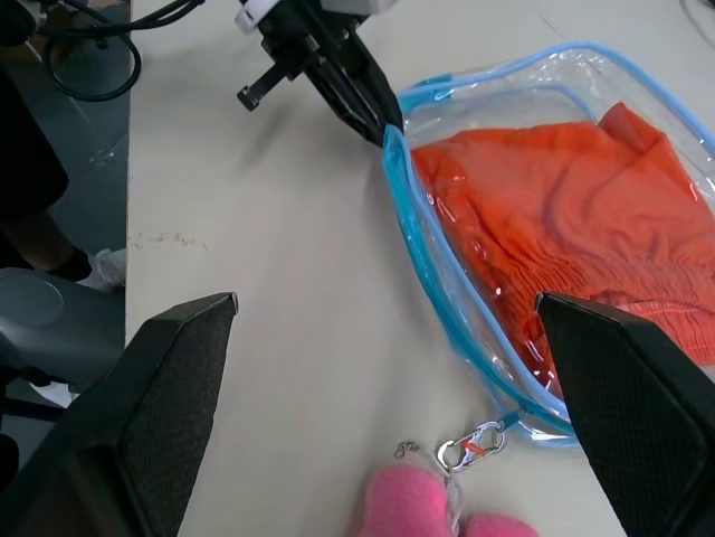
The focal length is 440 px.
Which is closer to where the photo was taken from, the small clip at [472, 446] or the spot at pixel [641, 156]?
The small clip at [472, 446]
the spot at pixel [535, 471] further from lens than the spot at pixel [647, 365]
Yes
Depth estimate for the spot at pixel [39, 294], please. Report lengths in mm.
393 millimeters
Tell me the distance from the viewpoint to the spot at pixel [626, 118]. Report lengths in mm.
314 millimeters
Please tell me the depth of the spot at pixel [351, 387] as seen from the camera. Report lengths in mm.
228 millimeters
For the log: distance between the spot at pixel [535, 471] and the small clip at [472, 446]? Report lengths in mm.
30 millimeters
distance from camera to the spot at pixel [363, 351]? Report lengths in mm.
239 millimeters
